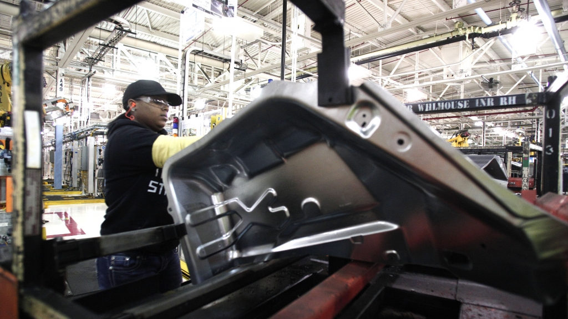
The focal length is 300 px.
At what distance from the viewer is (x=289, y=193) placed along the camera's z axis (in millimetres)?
1342

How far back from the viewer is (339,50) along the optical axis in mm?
800

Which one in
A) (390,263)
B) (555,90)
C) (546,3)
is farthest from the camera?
(546,3)

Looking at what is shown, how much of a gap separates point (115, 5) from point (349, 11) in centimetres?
723

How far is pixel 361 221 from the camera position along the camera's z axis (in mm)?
1190

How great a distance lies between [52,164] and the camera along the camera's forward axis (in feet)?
48.3

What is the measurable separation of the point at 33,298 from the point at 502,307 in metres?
1.76

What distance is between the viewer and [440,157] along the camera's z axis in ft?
2.39

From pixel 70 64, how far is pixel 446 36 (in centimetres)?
914

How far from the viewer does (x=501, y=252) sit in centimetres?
76

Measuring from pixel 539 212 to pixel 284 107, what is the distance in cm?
71

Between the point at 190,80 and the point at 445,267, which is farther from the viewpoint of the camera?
the point at 190,80

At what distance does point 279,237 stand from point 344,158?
57 centimetres

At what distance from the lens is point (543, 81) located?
1176 cm

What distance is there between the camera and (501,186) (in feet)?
2.33

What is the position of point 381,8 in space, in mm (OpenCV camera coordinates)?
(2048, -3187, 6297)

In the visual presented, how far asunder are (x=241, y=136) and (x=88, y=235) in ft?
17.4

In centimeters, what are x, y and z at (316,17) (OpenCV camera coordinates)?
(9, -39, 81)

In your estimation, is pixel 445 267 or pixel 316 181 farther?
pixel 316 181

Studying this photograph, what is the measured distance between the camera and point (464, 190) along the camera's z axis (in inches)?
28.3

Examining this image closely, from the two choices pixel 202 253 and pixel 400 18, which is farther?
pixel 400 18

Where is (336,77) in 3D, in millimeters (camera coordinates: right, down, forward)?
(138, -216, 786)

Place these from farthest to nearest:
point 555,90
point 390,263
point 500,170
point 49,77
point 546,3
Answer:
1. point 49,77
2. point 546,3
3. point 500,170
4. point 555,90
5. point 390,263
